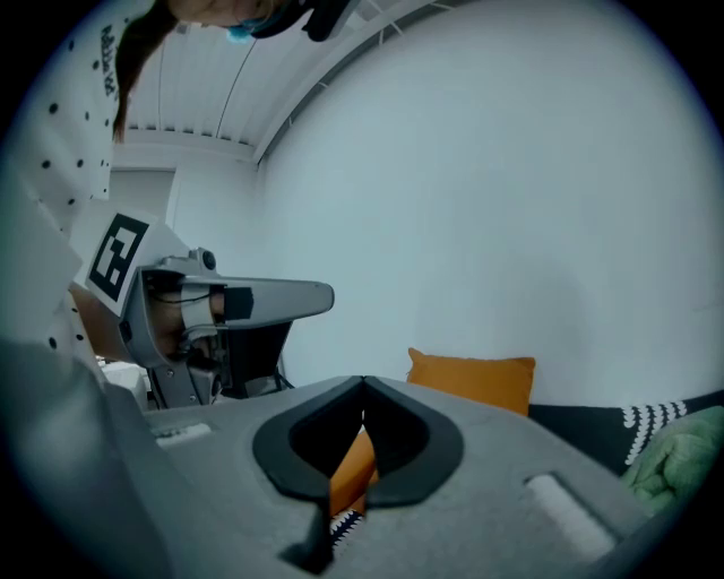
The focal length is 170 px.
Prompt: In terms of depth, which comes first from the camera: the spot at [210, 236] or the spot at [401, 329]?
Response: The spot at [401, 329]

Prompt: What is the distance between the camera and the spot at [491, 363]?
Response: 39.0 centimeters

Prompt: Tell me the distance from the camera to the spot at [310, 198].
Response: 97.6 centimeters

